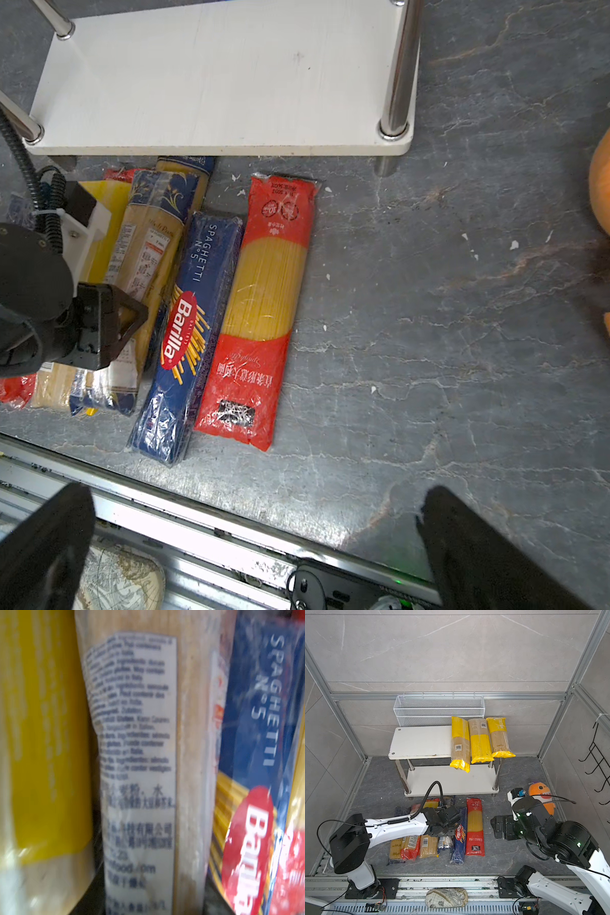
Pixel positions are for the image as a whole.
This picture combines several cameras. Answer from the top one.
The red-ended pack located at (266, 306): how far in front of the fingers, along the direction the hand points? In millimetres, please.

273 mm from the fingertips.

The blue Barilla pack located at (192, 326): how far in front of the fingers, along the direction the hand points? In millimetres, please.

265 mm from the fingertips.

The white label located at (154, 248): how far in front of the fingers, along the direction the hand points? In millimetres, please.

311 mm from the fingertips.

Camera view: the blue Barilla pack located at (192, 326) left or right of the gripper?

Left, that's it.

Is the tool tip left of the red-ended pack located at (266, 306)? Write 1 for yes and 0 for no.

1

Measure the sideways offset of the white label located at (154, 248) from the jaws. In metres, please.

0.112 m left, more or less.

